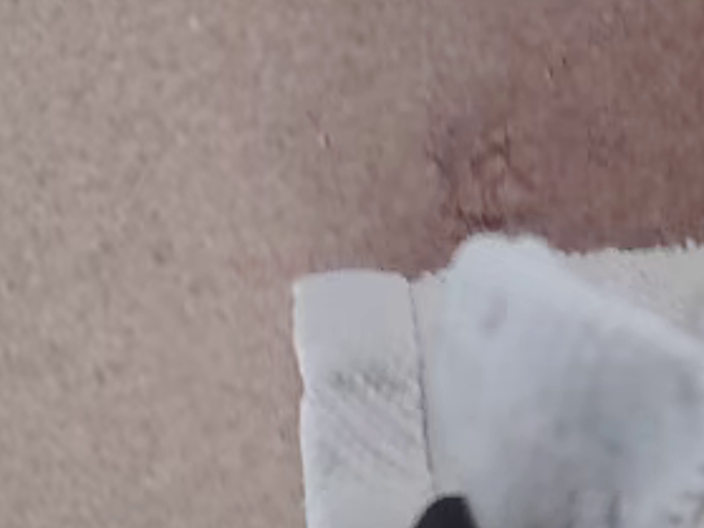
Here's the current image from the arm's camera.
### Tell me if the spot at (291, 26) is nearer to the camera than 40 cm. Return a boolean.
true

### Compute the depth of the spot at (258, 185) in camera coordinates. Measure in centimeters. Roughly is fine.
The distance between the lens and the spot at (258, 185) is 20 cm.

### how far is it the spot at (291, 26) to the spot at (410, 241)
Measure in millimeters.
The straight-line distance between the spot at (291, 26) and the spot at (410, 241) is 36 mm.

